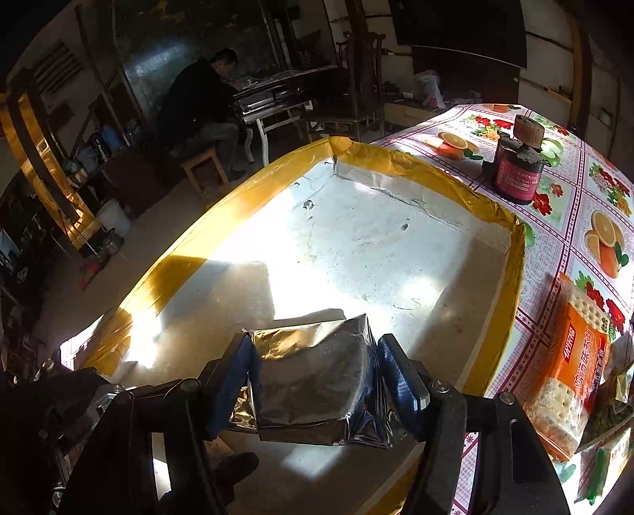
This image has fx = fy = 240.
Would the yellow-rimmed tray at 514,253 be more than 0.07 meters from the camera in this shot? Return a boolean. true
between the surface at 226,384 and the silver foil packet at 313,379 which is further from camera silver foil packet at 313,379
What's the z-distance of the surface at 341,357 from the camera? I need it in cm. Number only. 11.5
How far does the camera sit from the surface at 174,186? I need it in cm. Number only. 224.4
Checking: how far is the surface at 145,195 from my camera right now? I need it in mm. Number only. 2059
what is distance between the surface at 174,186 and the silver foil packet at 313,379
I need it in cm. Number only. 281.1
